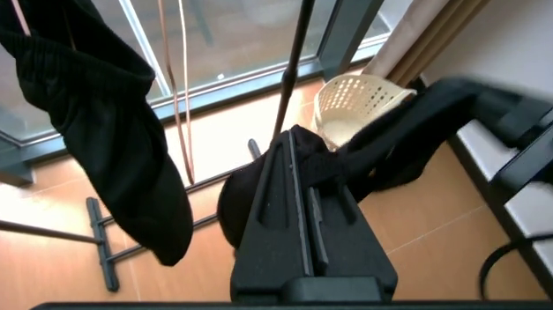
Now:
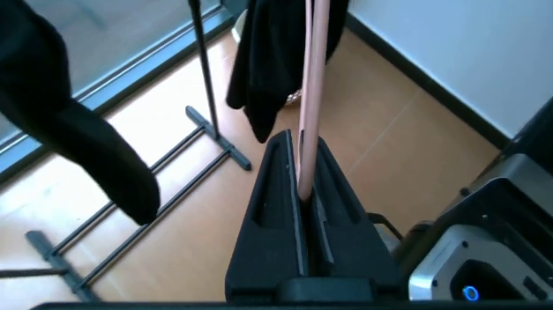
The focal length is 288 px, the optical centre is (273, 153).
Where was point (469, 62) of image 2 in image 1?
[550, 204]
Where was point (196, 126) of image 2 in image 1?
[251, 160]
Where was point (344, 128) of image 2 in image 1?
[388, 213]
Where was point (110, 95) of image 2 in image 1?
[194, 106]
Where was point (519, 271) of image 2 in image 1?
out of view
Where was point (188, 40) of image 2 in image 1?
[276, 79]
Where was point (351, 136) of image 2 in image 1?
[392, 225]
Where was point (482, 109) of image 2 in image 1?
[549, 257]
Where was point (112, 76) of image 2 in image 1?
[202, 90]
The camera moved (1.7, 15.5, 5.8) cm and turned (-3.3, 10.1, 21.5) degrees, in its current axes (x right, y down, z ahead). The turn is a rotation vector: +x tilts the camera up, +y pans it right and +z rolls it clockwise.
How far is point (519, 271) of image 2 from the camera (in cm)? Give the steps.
Match in image 1: out of view, so can't triangulate
Depth by eye ~ 32.1 cm
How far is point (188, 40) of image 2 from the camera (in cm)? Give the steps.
Match in image 1: (276, 79)
Lens distortion: small
With the camera's turn undone = (276, 79) rotated by (3.3, -10.1, -21.5) degrees = (194, 73)
Shift in y = 73 - 40 = 33 px
Pixels from centre = 73 - 153 = -80 px
Depth = (focal length * move down - pixels from centre * move ahead) / shift = (288 * 15.5 - (-80) * 5.8) / 33 = (4464 - (-464)) / 33 = 4928 / 33 = 149.3 cm
